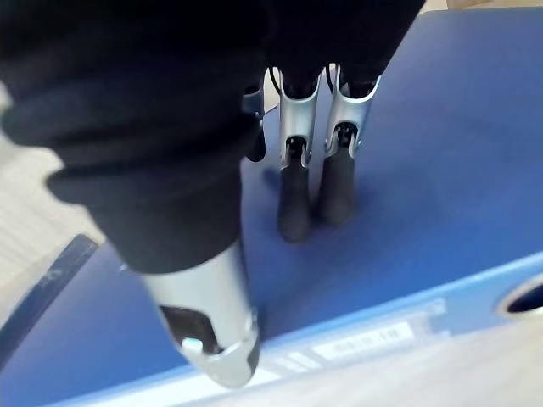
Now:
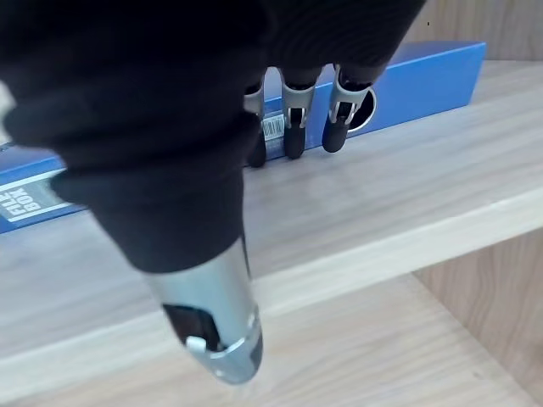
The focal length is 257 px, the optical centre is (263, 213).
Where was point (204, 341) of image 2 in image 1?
on the gripper
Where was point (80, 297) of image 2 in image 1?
out of view
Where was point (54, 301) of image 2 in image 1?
out of view
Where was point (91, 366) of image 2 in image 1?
out of view
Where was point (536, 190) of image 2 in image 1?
out of view
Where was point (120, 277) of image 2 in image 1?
out of view
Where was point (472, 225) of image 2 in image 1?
out of view
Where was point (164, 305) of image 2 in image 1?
on the gripper
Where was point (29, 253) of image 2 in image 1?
out of view
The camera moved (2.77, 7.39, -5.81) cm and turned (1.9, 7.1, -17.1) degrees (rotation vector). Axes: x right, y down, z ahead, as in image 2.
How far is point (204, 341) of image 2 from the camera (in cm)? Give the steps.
Same point in image 1: it moves with the camera, so can't triangulate
Depth ≈ 7.1 cm
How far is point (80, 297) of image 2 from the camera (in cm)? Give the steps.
Same point in image 1: out of view, so can't triangulate
Depth ≈ 11.2 cm
